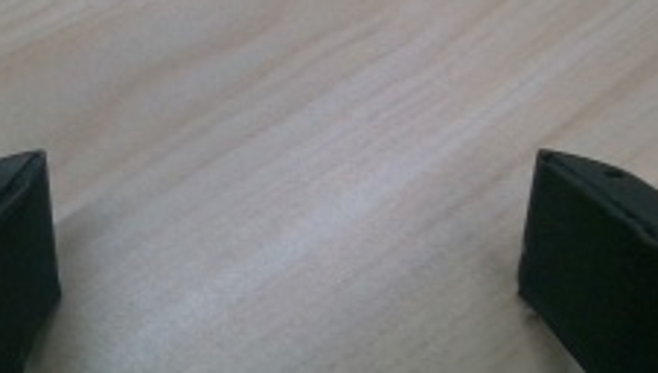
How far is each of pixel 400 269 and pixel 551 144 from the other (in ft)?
0.134

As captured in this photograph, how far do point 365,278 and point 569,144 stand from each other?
0.162 feet

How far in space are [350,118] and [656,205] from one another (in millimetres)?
58

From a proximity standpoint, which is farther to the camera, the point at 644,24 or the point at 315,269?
the point at 644,24

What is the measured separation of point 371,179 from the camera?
12.0 centimetres

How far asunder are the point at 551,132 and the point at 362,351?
5.8 cm

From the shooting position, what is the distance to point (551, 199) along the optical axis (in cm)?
9.1

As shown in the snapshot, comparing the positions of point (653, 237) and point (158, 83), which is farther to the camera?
point (158, 83)

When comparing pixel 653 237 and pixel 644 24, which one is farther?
pixel 644 24

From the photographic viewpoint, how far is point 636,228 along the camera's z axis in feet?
0.253

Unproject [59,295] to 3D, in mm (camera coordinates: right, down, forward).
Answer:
(-45, 18, 101)

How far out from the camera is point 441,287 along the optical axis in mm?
113

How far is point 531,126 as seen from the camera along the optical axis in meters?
0.130

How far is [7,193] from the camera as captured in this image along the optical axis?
0.243 feet

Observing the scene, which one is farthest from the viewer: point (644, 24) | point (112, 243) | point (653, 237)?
point (644, 24)

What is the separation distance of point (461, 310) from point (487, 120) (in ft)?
0.126

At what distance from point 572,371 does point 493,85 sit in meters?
0.055

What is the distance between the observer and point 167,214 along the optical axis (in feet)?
0.362

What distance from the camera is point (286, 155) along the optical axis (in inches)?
4.69

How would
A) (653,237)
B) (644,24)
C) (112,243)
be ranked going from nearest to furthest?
1. (653,237)
2. (112,243)
3. (644,24)

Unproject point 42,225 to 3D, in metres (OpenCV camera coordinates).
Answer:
(-0.039, 0.005, 0.081)

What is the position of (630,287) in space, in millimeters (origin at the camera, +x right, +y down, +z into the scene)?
(33, 11, 78)

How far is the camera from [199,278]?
4.20 inches
